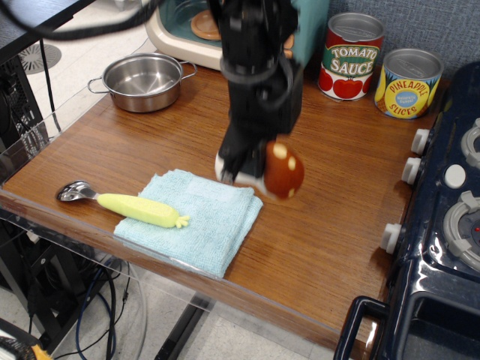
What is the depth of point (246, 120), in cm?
33.6
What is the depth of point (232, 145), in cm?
32.4
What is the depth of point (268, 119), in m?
0.326
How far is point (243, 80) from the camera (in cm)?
29.9
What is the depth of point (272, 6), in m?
0.262
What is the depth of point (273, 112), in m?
0.318
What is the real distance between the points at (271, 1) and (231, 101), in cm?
8.6
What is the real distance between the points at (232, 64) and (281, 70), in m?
0.033
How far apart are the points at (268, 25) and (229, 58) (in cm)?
4.3
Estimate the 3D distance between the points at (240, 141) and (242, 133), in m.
0.007
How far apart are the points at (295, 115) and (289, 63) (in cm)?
3.8
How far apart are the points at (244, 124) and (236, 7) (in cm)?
8.3
